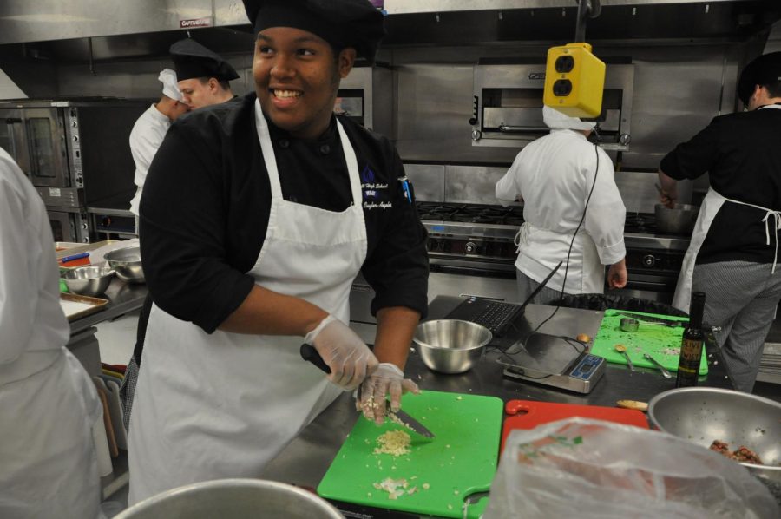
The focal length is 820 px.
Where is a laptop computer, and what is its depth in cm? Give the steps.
Position in the image: (499, 316)
Edge pixels: (445, 318), (561, 266)
Size in the image = √((561 − 445)² + (318 − 266)²) = 127 px
Actual size ≈ 38.2 cm
Distance from the camera = focal length × actual size ÷ size in the image = 820 × 38.2 ÷ 127 = 246.6 cm
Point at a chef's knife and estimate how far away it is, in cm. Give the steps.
Position in the image: (390, 413)
Edge pixels: (301, 349), (431, 437)
Size in the image = √((431 − 301)² + (437 − 349)²) = 157 px
Actual size ≈ 32.8 cm
Distance from the camera = focal length × actual size ÷ size in the image = 820 × 32.8 ÷ 157 = 171.3 cm
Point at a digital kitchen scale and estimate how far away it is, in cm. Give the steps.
Position in the image: (554, 363)
Edge pixels: (502, 355), (604, 371)
Size in the image = √((604 − 502)² + (371 − 355)²) = 103 px
Actual size ≈ 25.7 cm
Distance from the camera = focal length × actual size ÷ size in the image = 820 × 25.7 ÷ 103 = 204.6 cm
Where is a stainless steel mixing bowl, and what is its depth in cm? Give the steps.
Position in the image: (450, 344)
Edge pixels: (415, 343), (490, 340)
Size in the image = √((490 − 415)² + (343 − 340)²) = 75 px
Actual size ≈ 20.0 cm
Distance from the camera = focal length × actual size ÷ size in the image = 820 × 20.0 ÷ 75 = 218.7 cm
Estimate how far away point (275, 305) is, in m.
1.715
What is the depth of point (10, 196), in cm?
198.5
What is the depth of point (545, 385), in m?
1.989
